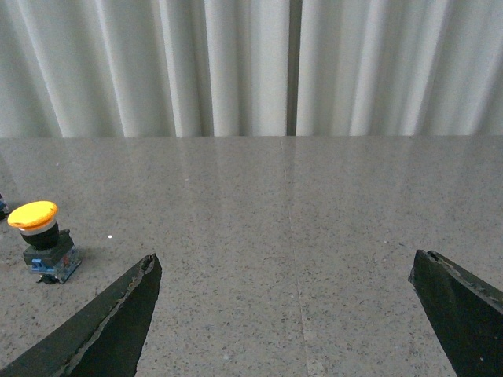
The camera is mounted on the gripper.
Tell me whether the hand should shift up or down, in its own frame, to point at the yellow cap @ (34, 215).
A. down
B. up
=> A
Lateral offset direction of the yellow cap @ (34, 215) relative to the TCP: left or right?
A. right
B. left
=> B
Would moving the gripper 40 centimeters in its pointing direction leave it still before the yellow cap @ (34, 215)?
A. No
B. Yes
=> A
